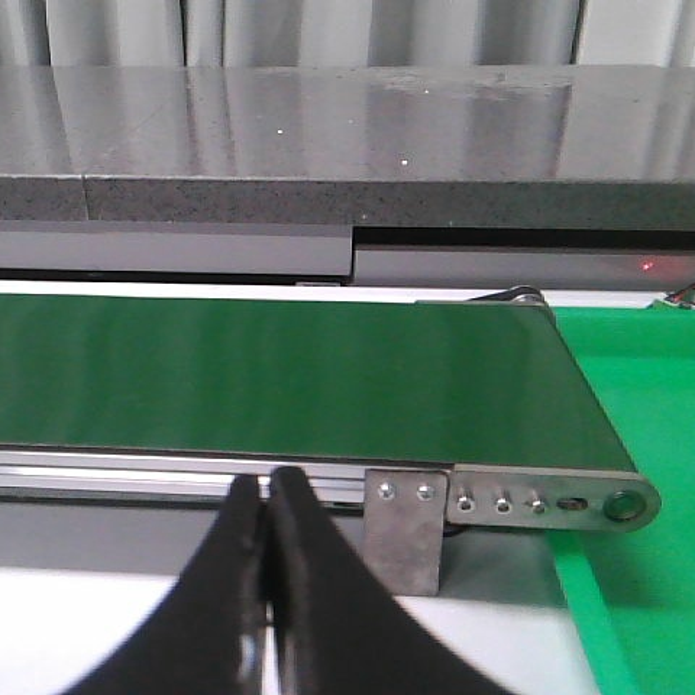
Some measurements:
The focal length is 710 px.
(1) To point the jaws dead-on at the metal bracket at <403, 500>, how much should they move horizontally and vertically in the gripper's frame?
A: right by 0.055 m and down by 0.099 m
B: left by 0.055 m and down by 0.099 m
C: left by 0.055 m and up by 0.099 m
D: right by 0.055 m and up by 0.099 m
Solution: A
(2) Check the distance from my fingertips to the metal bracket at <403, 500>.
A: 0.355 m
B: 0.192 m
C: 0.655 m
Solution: B
